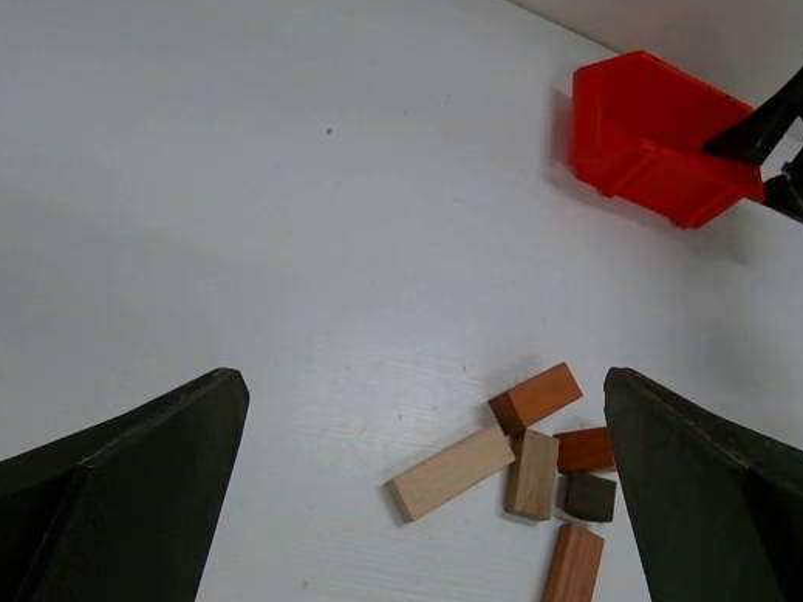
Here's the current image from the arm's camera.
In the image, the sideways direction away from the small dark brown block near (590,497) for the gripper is left.
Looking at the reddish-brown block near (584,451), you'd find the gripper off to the left in this shot.
